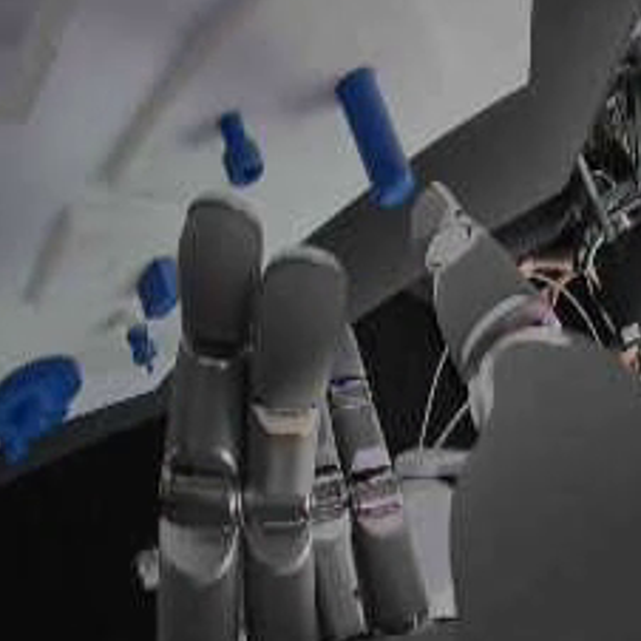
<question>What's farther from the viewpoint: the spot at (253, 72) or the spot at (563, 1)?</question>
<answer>the spot at (563, 1)</answer>
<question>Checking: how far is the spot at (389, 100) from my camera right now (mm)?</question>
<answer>173 millimetres</answer>
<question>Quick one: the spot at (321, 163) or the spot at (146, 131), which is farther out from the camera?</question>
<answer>the spot at (321, 163)</answer>
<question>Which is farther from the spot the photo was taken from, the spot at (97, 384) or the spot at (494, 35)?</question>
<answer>the spot at (97, 384)</answer>
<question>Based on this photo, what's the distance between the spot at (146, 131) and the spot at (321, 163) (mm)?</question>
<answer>96 millimetres</answer>
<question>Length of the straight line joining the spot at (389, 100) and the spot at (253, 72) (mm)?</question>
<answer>76 millimetres</answer>
